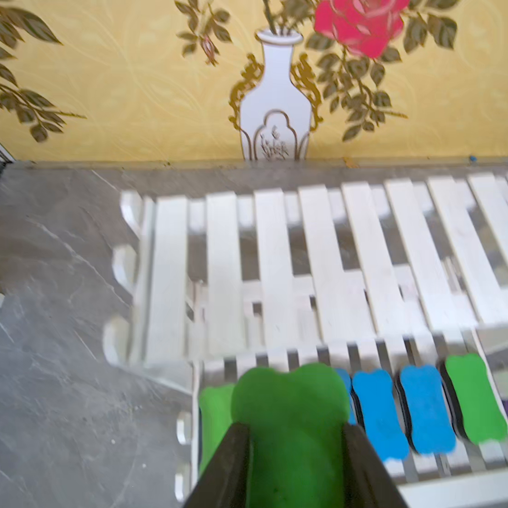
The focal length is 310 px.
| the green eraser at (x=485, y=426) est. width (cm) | 3 |
